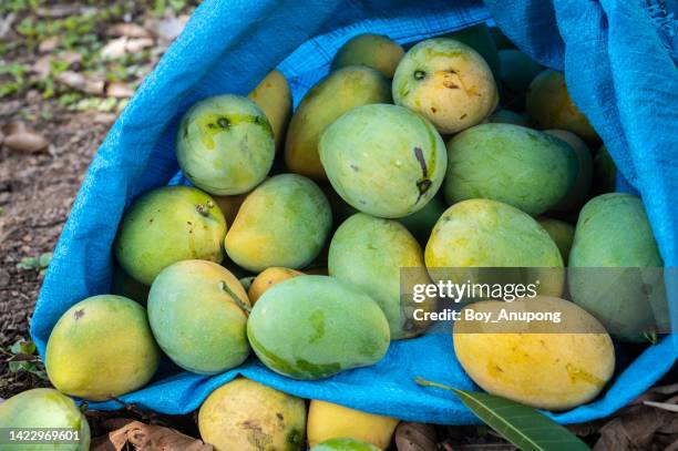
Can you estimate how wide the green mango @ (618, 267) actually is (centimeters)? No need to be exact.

7 cm.

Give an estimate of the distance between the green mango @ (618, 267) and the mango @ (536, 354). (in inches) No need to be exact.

4 in.

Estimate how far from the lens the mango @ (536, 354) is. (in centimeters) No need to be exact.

80 cm.

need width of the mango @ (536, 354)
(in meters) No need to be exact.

0.07 m.

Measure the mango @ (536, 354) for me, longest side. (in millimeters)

112 mm.

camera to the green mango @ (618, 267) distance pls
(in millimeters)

839 mm.

